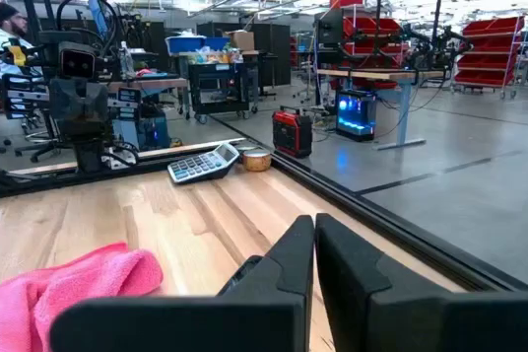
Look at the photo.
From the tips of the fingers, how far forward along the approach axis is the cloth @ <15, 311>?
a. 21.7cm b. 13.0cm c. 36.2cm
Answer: b.
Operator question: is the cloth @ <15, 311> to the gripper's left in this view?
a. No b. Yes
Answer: b.
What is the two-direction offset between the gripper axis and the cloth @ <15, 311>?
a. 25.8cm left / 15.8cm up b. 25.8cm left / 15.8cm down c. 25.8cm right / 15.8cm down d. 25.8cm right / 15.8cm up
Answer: b.
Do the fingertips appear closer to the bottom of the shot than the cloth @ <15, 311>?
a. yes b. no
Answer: b.
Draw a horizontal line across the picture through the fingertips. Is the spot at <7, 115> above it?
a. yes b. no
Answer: a.
